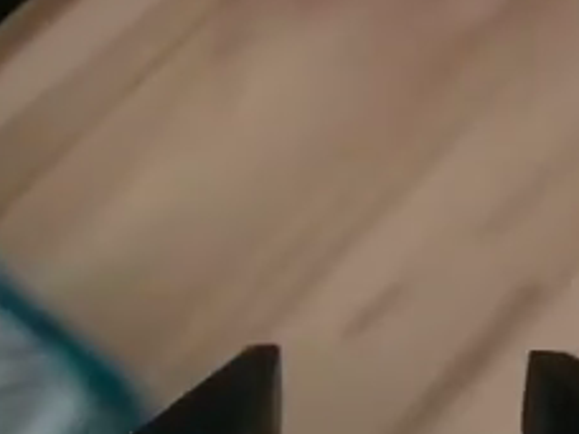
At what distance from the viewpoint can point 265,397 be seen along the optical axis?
0.298 feet

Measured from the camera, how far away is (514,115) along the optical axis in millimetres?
322

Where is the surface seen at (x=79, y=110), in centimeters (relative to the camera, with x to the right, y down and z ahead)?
(-8.3, -4.2, 33.7)

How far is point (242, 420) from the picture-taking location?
8.1cm

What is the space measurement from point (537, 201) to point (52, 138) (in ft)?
0.630

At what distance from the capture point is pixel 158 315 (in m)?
0.307

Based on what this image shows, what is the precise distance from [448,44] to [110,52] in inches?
5.45

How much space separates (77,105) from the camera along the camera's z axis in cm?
33.8

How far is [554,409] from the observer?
90 mm

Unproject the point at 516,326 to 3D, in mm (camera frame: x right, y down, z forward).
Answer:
(83, 40, 296)

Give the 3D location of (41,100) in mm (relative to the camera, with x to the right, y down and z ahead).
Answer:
(-99, -47, 340)

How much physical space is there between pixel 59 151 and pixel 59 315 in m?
0.067

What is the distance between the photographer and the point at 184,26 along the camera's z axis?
13.64 inches

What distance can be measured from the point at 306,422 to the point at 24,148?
15.5 cm

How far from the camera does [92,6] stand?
13.89 inches

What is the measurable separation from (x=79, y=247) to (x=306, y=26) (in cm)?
12.7

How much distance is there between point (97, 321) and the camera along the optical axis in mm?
308

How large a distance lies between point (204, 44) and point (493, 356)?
6.70 inches
